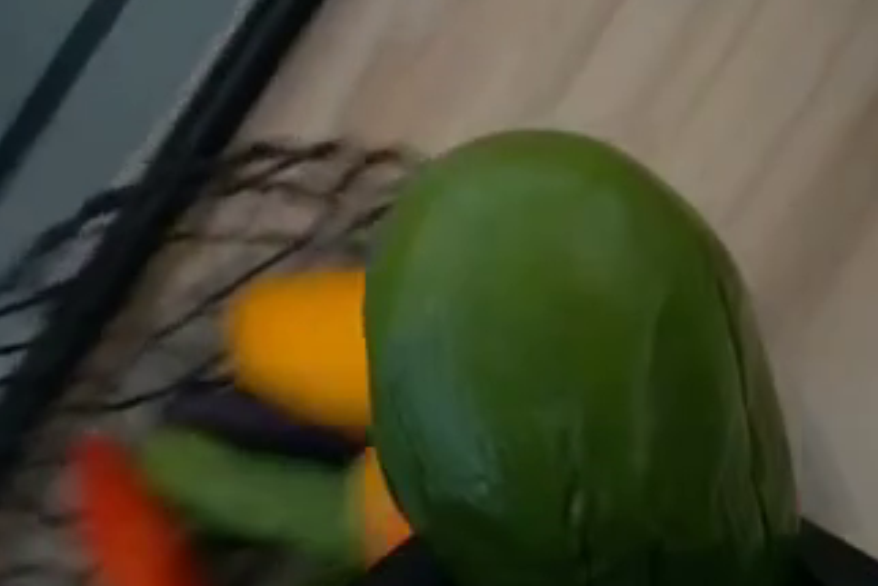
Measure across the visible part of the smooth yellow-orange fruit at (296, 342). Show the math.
Actual span ≈ 5.4 cm
Endpoints: (294, 274), (300, 416)
Span in the image = sqrt((300 - 294)^2 + (416 - 274)^2) = 142 px
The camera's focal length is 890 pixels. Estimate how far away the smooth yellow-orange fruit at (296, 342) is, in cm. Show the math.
Distance from the camera = focal length * actual span / span in the image = 890 * 5.4 / 142 = 33.8 cm
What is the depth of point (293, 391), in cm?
31.2
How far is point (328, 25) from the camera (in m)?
0.416
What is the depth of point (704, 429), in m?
0.077
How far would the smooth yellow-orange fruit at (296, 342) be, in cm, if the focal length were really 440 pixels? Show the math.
Distance from the camera = focal length * actual span / span in the image = 440 * 5.4 / 142 = 16.7 cm
